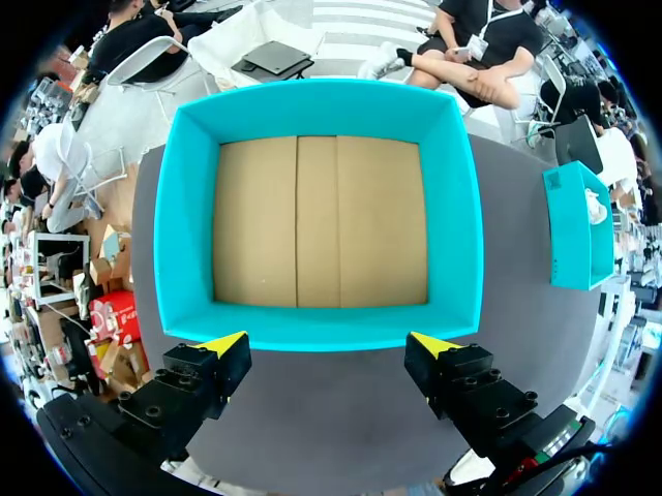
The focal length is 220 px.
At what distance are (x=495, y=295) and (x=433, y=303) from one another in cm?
17.2

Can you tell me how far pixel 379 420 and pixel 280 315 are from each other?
1.007ft

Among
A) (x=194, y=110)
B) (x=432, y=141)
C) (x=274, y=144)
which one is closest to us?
(x=194, y=110)

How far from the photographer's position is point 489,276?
1.119ft

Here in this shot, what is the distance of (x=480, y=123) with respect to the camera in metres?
1.15

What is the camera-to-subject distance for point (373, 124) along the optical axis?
0.29m

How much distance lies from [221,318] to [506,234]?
0.53 metres

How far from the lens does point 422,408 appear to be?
0.34m

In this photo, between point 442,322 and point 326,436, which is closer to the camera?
point 442,322

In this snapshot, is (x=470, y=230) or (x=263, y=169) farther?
(x=263, y=169)

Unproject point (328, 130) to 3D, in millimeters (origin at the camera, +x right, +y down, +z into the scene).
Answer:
(-1, -197, 315)

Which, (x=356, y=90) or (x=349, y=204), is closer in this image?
(x=356, y=90)

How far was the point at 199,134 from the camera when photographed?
0.849 feet

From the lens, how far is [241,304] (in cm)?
33.3

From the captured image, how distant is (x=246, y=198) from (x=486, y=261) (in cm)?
44.8

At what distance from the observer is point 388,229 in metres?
0.33

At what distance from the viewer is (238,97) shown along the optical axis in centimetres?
21.0

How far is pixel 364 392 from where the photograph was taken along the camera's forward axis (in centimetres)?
33.9

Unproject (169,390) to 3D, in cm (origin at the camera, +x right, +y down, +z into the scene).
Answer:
(-5.3, 4.6, 4.7)

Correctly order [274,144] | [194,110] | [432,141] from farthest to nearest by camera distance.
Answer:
[274,144] > [432,141] > [194,110]

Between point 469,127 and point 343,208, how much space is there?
5.046ft

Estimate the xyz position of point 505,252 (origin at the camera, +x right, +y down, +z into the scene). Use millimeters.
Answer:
(360, 0, 342)

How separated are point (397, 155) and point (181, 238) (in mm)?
358
